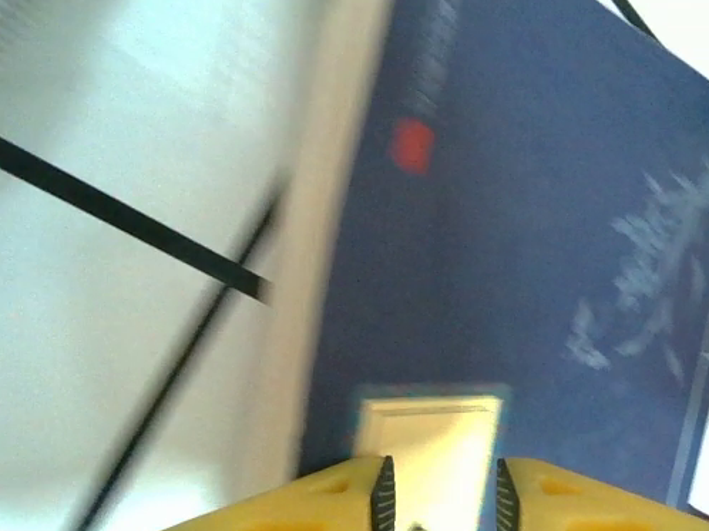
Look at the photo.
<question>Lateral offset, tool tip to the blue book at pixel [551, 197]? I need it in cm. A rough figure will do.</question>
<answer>right by 2</answer>
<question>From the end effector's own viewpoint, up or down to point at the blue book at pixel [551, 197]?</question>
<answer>up</answer>
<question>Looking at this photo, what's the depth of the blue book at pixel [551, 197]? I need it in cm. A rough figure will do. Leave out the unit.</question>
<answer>11</answer>
